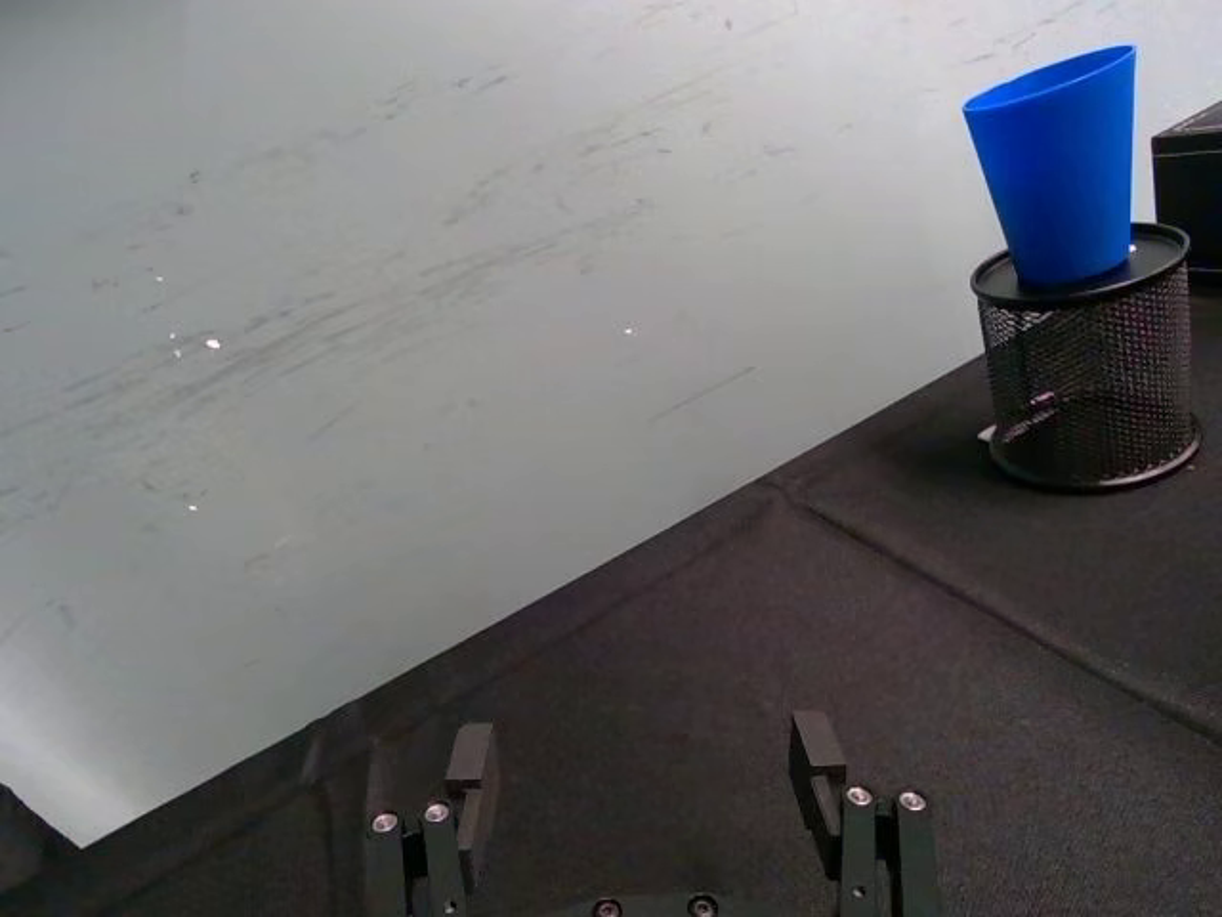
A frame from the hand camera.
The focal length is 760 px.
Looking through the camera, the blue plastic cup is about two hundred ninety-six millimetres away.
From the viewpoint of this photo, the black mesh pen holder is three hundred twenty-five millimetres away.
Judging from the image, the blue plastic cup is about ninety-five millimetres long.
